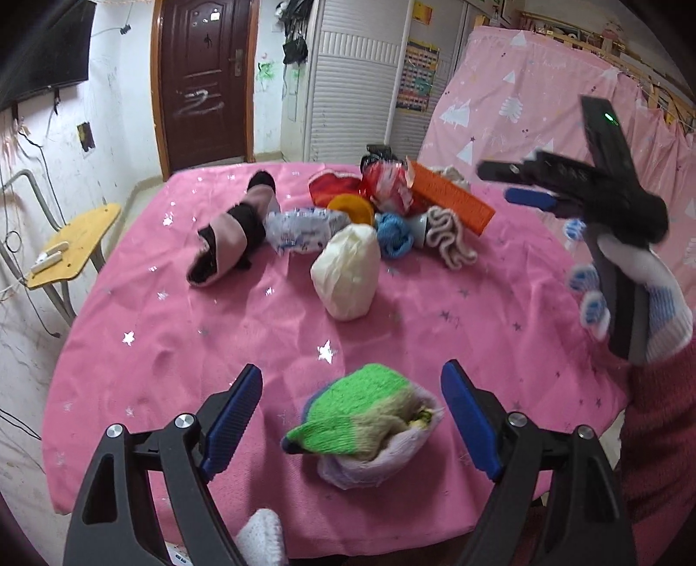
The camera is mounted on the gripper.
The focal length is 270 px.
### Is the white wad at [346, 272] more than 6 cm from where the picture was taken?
Yes

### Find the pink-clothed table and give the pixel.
[244, 340]

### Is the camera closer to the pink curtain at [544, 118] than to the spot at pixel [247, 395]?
No

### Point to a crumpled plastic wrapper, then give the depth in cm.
[302, 229], 16 cm

